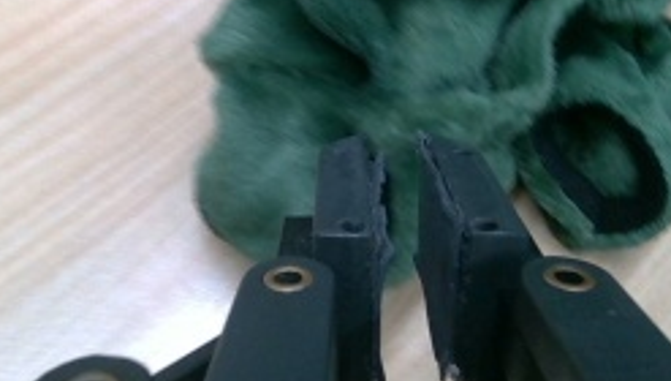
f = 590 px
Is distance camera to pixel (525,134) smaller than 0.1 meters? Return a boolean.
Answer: False
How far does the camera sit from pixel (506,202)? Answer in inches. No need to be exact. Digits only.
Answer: 3
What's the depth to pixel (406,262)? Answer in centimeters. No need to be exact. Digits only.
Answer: 15
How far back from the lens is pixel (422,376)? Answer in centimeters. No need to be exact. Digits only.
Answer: 16
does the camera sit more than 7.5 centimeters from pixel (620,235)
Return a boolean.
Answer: True
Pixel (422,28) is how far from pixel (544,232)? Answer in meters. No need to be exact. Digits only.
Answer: 0.08
